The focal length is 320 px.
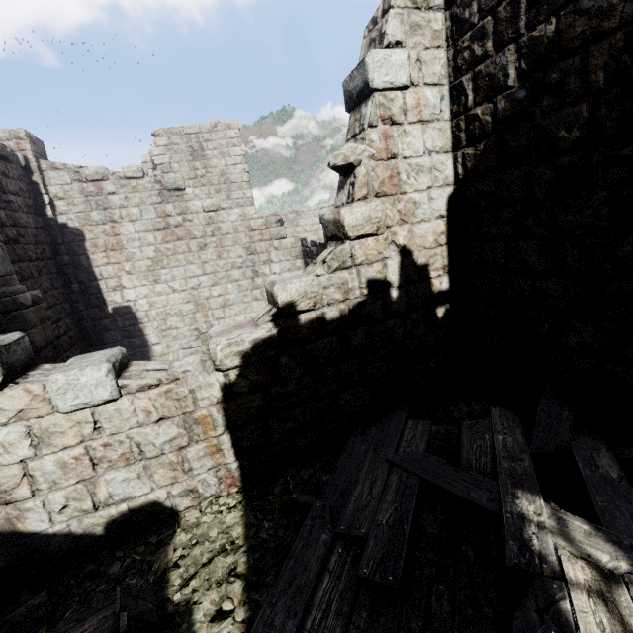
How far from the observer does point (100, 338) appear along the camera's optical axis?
11898mm

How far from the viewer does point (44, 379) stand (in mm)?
3773

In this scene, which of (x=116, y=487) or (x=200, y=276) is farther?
(x=200, y=276)

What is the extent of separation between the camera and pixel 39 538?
392cm

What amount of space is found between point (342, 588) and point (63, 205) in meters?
13.5

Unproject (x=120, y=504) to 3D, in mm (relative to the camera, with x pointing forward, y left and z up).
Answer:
(4172, 2588, -2484)

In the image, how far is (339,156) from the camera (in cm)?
470

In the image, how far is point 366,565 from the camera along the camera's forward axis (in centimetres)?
290

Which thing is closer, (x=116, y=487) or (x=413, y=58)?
(x=116, y=487)

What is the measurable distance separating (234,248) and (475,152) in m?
10.1

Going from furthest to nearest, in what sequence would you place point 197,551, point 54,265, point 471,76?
point 54,265 → point 471,76 → point 197,551

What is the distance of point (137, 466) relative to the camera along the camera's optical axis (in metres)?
4.17

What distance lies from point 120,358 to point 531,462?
524 centimetres

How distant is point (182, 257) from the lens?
12.3 metres

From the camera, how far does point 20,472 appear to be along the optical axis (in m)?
3.74

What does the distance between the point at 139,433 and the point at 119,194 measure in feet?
34.4

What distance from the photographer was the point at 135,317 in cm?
1216

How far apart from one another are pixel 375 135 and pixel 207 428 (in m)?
4.79

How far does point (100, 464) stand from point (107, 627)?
5.70 ft

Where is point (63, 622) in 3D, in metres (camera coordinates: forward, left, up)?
(3.38, 2.70, -3.27)

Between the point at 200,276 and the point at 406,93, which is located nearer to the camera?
the point at 406,93

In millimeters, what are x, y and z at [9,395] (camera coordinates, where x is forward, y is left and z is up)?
(3576, 3470, -888)

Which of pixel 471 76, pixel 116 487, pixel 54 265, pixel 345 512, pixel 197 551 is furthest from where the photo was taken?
pixel 54 265
